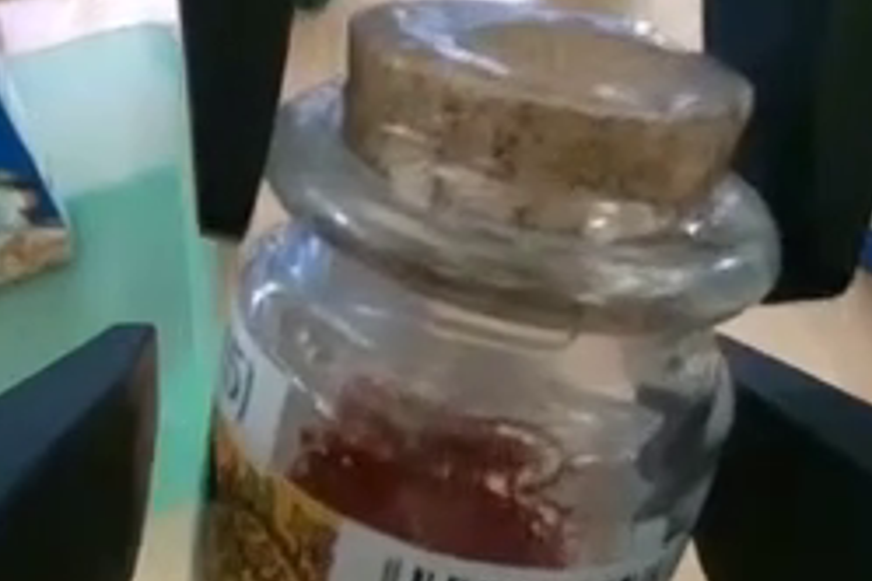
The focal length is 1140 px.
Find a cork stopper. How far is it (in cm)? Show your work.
Pixel: (555, 127)
Endpoints: (343, 87), (734, 149)
Apparent span = √((734 − 343)² + (149 − 87)²) = 396 px
Actual span ≈ 2.6 cm
Depth = focal length × actual span / apparent span = 1140 × 2.6 / 396 = 7.5 cm
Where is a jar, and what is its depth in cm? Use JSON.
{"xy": [471, 425], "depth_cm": 7.4}
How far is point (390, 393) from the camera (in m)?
0.075
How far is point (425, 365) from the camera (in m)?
0.075
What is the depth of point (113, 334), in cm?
10.3
